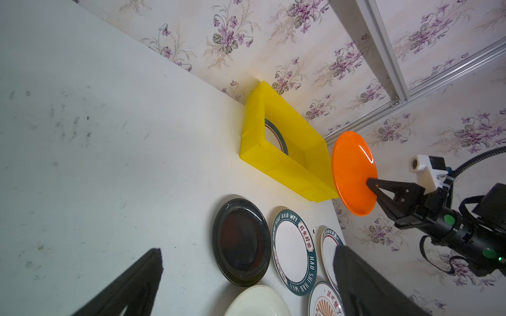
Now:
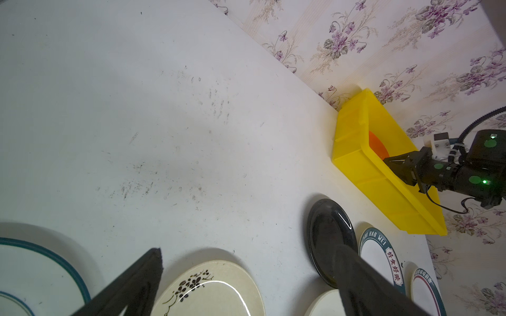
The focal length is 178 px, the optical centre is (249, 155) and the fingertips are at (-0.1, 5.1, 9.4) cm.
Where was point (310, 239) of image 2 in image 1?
[216, 249]
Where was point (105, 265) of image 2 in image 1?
out of view
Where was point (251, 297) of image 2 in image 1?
out of view
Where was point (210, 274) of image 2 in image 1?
out of view
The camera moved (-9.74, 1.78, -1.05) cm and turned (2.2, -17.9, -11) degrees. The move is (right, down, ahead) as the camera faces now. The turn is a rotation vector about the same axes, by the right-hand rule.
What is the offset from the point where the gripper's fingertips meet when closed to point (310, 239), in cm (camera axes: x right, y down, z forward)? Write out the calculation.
Match in image 1: (216, 249)
Lens distortion: small
With the camera's turn undone = (216, 249) rotated by (-2.2, 17.9, 11) degrees = (254, 253)
Disparity in x = 254 − 310 = -56 px
Pixels from centre = 254 − 249 = 5 px
Depth = (focal length × move right − pixels from centre × move ahead) ÷ disparity = (178 × (-9.74) − 5 × (-1.05)) ÷ (-56) = (-1733.72 − (-5.25)) ÷ (-56) = -1728.47 ÷ (-56) = 30.9 cm
Right of the camera ≈ 10.5 cm
Down from the camera ≈ 13.7 cm
Offset = (right, down, depth) − fingertips = (10.5, 13.7, 30.9) − (-0.1, 5.1, 9.4) = (10.6, 8.6, 21.5) cm
Between the fingers? no
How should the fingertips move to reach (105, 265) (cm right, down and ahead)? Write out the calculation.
Match in image 1: out of view, so can't triangulate
Estimated depth ≈ 18.4 cm
Right of the camera ≈ -15.0 cm
Down from the camera ≈ 10.7 cm
Offset = (right, down, depth) − fingertips = (-15.0, 10.7, 18.4) − (-0.1, 5.1, 9.4) = (-14.9, 5.6, 9.0) cm
Between the fingers? no
